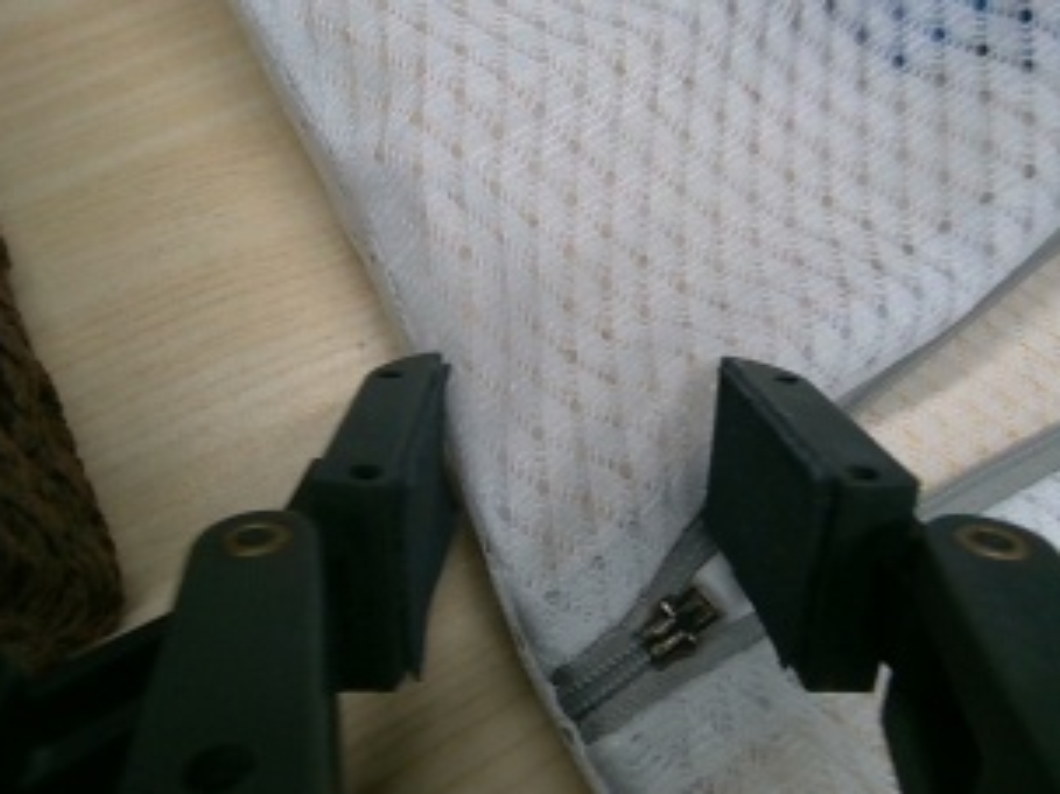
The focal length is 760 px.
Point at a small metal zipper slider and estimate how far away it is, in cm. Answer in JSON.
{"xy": [683, 613], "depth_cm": 9.4}
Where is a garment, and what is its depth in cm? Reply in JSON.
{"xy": [659, 187], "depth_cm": 11.8}
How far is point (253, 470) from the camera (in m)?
0.109
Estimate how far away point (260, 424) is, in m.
0.111
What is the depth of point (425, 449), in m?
0.083
